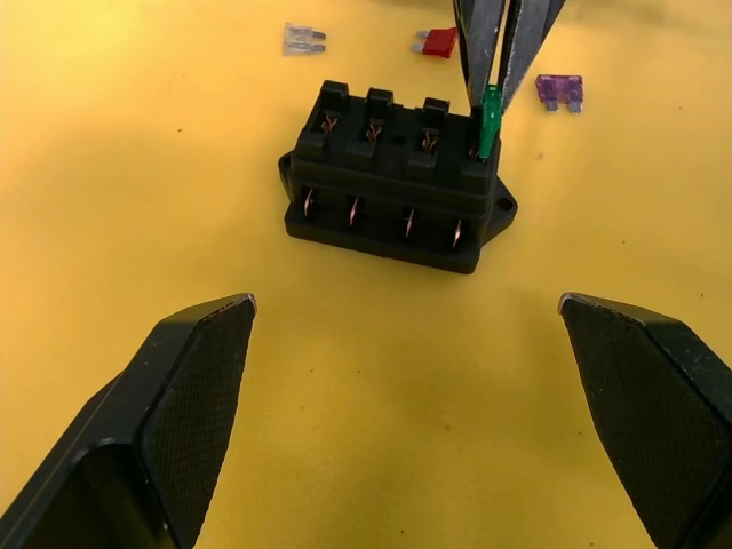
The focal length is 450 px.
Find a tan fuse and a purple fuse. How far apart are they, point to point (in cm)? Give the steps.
Tan fuse: at (303, 39), depth: about 21.2 cm
Purple fuse: at (559, 90), depth: about 19.3 cm
Offset in the image plane: about 11.7 cm
Depth offset = 21.2 - 19.3 = 1.9 cm
Distance = sqrt(offset in the image plane^2 + depth offset^2) = sqrt(11.7^2 + 1.9^2) = 11.9 cm
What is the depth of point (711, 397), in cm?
6.1
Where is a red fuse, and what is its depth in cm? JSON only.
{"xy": [437, 42], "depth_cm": 20.8}
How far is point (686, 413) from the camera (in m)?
0.064
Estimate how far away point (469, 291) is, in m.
0.151
